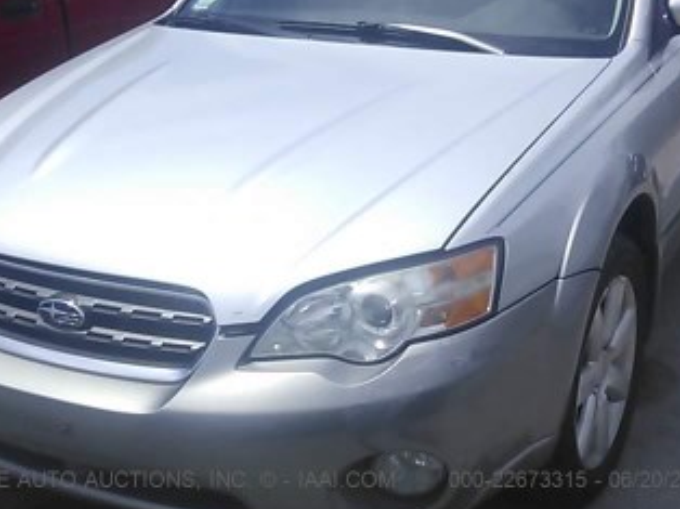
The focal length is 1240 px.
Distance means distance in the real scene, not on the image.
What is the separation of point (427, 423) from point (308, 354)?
0.29 m

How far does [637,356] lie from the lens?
352 centimetres

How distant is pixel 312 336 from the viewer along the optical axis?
260cm

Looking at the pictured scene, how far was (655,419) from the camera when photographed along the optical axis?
376 cm

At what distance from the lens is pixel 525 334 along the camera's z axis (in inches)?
107

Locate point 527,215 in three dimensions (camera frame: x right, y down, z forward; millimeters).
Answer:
(429, -89, 2816)

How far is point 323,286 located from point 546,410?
0.64 m

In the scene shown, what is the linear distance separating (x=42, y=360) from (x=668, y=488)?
1.74 m

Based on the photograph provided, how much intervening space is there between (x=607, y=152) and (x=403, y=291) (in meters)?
0.84

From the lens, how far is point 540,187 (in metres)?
2.90

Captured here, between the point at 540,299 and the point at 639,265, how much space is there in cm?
72

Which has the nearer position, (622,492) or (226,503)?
(226,503)

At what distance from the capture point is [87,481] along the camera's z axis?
110 inches

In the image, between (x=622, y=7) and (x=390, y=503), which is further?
(x=622, y=7)

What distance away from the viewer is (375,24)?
150 inches

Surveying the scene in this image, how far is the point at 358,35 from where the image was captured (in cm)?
379

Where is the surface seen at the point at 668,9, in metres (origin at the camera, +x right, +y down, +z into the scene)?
(1.01, -0.75, 3.73)

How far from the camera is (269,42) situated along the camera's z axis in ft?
12.6

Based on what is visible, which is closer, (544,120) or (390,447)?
(390,447)

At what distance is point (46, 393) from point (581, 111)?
1.50 m

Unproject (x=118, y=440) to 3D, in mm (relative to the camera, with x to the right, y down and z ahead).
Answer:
(-461, 389, 2645)
